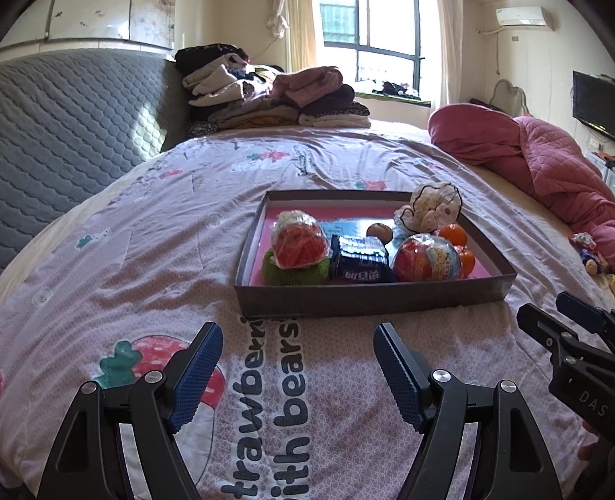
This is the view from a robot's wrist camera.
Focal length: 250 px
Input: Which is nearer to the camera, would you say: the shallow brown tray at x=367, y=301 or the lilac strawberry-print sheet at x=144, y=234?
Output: shallow brown tray
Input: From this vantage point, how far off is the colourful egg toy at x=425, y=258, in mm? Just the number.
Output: 210
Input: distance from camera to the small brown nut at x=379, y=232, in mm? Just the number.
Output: 281
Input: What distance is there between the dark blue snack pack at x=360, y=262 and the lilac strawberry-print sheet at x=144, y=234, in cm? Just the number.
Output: 31.9
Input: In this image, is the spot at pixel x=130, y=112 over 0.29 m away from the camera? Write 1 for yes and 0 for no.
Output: 1
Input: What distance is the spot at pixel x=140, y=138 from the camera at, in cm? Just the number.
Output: 76.5
